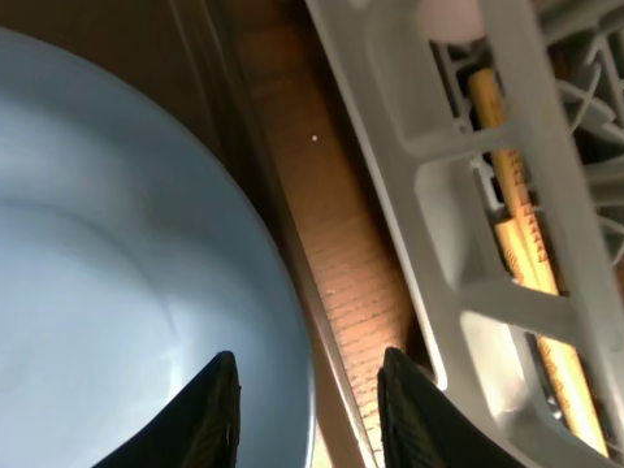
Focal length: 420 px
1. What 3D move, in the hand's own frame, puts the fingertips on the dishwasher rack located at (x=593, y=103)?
Right: 10.6 centimetres, up: 5.1 centimetres, forward: 8.8 centimetres.
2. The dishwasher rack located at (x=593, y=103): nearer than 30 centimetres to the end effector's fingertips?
Yes.
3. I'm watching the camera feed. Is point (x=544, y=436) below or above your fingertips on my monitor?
Below.
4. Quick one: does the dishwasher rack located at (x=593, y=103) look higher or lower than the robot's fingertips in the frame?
Higher.
